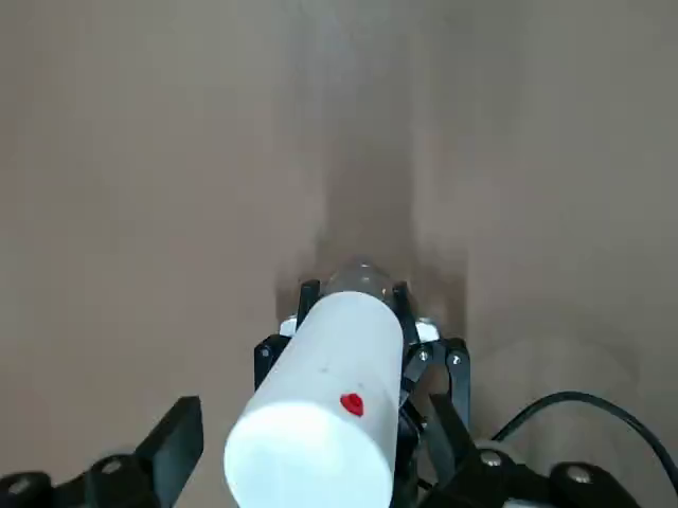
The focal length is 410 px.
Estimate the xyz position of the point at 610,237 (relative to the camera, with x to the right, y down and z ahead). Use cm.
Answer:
(18.6, -1.3, 27.9)

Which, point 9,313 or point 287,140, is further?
point 9,313

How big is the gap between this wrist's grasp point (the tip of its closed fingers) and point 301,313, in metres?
0.116

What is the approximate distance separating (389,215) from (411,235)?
0.022 meters

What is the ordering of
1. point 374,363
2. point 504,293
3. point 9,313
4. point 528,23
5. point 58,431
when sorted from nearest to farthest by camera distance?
point 374,363
point 528,23
point 504,293
point 9,313
point 58,431

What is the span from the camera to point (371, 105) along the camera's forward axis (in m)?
0.278

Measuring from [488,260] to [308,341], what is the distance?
0.169 meters

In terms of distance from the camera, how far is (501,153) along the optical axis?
0.903 ft

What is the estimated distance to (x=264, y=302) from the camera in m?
0.320

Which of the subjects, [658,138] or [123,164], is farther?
[123,164]

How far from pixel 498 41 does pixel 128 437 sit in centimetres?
43.2

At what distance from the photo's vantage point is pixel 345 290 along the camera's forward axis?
0.789 ft

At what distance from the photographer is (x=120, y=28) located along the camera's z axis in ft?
0.935

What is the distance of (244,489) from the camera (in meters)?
0.139

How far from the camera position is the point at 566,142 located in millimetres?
269

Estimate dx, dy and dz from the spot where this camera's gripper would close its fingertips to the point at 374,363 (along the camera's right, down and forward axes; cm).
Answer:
(2.3, -1.0, 1.4)

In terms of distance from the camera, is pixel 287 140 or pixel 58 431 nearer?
pixel 287 140

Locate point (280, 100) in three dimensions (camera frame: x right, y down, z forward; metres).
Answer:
(-0.042, -0.108, 0.284)

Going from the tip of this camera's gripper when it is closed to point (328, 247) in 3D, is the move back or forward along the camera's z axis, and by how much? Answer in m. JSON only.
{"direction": "forward", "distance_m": 0.148}

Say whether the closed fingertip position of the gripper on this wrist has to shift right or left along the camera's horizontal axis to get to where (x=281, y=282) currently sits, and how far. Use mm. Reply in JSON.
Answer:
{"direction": "left", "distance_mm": 37}

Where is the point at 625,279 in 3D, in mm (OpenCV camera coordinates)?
(200, 17, 285)

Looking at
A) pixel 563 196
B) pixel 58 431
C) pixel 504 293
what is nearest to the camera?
pixel 563 196

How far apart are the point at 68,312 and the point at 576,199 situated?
405 mm

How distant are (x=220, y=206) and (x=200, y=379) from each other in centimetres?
14.8

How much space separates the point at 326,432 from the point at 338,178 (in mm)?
195

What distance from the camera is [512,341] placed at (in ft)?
1.000

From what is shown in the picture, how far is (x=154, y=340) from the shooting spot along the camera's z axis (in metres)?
0.340
